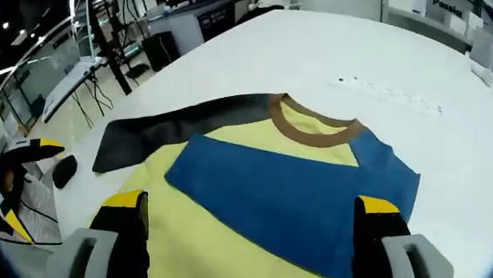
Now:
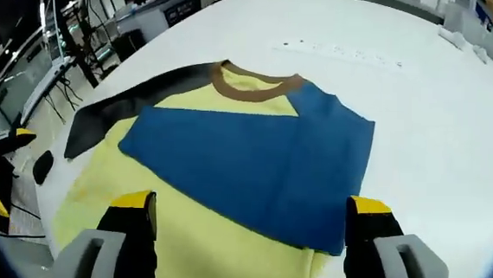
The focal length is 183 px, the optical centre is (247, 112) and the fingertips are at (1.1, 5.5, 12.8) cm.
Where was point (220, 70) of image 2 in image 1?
[280, 105]
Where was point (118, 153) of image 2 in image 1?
[165, 184]
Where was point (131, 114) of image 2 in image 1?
[177, 140]
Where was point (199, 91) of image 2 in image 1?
[256, 126]
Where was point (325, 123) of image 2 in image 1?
[381, 175]
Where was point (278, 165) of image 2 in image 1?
[339, 216]
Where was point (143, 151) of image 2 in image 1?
[194, 186]
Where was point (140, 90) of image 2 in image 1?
[187, 114]
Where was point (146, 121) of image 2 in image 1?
[196, 152]
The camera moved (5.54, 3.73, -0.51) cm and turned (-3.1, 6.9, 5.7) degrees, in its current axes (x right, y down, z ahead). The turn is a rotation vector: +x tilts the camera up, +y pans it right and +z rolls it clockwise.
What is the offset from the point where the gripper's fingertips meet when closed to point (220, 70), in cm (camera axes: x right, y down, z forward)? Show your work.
In image 1: (280, 105)
Lens distortion: small
With the camera's turn undone = (280, 105) rotated by (3.1, -6.9, -5.7) degrees = (256, 93)
Parallax in x = 256 - 220 = 36 px
Pixels from centre = 256 - 247 = 9 px
Depth = (focal length × move right - pixels from centre × move ahead) / parallax = (183 × 5.54 - 9 × (-0.51)) / 36 = (1013.82 - (-4.59)) / 36 = 1018.41 / 36 = 28.3 cm
Right of the camera ≈ -4.1 cm
Down from the camera ≈ -6.6 cm
From the fingertips = (right, down, depth) - fingertips = (-4.1, -6.6, 28.3) - (1.1, 5.5, 12.8) = (-5.2, -12.1, 15.5) cm
Between the fingers? no
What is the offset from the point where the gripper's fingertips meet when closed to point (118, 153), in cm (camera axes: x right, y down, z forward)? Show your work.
In image 1: (165, 184)
Lens distortion: too large to triangulate
Depth by eye ≈ 20.8 cm
Right of the camera ≈ -18.2 cm
Down from the camera ≈ 5.9 cm
From the fingertips = (right, down, depth) - fingertips = (-18.2, 5.9, 20.8) - (1.1, 5.5, 12.8) = (-19.3, 0.4, 8.0) cm
Between the fingers? no
